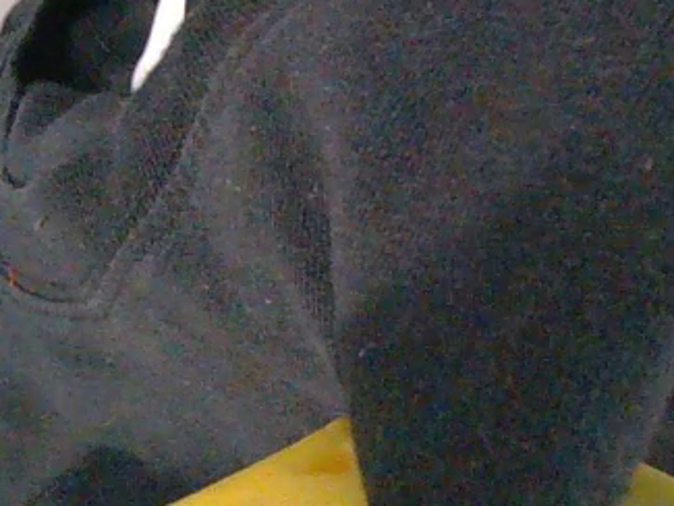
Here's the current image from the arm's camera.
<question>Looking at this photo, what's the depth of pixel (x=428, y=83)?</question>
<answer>about 0.078m</answer>
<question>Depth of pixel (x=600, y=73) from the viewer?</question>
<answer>about 0.068m</answer>
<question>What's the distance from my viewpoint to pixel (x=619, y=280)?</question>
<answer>about 0.063m</answer>
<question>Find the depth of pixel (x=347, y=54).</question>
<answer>about 0.085m</answer>
